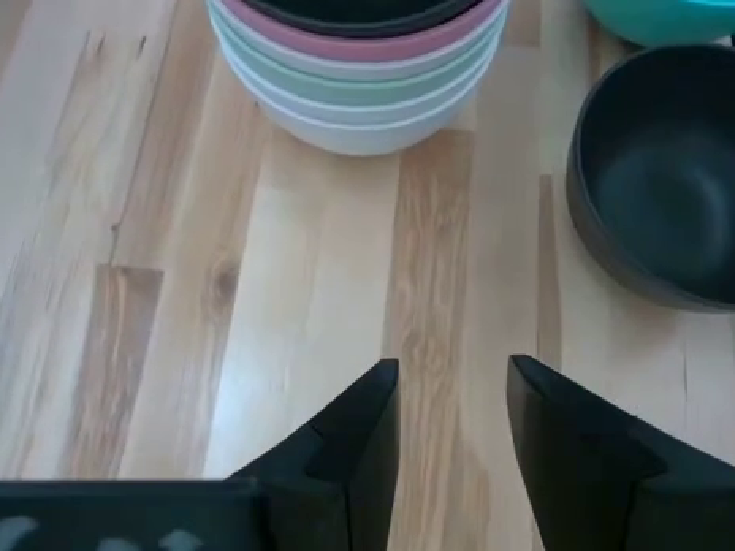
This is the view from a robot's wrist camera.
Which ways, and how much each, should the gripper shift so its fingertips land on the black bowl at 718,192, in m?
right by 0.184 m / up by 0.005 m / forward by 0.221 m
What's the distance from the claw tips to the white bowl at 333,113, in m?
about 0.173 m
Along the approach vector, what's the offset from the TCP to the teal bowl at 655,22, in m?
about 0.246 m
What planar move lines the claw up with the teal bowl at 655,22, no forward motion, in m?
right by 0.140 m / up by 0.102 m
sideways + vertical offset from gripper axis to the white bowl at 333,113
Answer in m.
left by 0.044 m / up by 0.051 m
